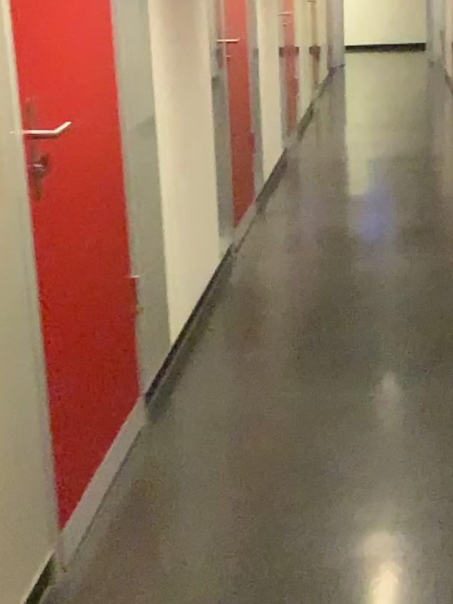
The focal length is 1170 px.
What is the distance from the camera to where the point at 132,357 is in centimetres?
373

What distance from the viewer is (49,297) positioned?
2.83 metres

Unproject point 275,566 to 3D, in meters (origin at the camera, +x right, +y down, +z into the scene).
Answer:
(0.12, 0.64, 2.85)

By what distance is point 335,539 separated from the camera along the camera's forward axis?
2.97m

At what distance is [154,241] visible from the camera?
402 centimetres

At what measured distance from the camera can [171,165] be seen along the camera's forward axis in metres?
4.26

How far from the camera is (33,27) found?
2.73 m

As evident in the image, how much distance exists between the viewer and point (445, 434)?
3.56 metres

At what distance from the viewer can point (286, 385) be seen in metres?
4.06

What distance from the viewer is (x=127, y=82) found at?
149 inches
